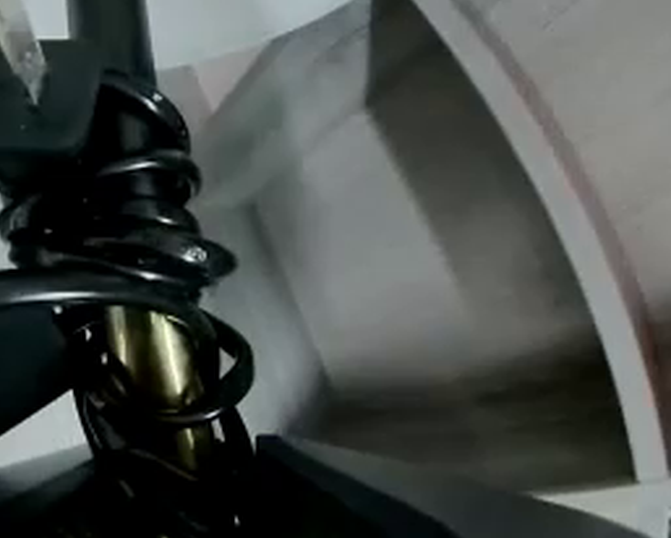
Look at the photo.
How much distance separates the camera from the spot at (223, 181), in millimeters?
320 millimeters.

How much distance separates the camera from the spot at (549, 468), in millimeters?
188 millimeters.

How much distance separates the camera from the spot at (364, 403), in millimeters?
380 millimeters.

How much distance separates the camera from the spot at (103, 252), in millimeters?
70 millimeters.

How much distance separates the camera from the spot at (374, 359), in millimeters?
366 millimeters.

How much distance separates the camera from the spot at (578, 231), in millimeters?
131 millimeters.

